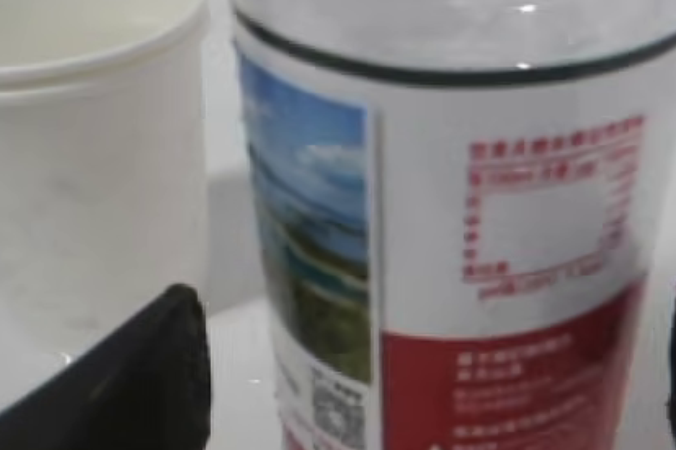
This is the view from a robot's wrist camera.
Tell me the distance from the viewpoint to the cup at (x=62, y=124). 195 millimeters
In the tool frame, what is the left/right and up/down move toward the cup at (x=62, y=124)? Left by 90 millimeters, up by 2 millimeters
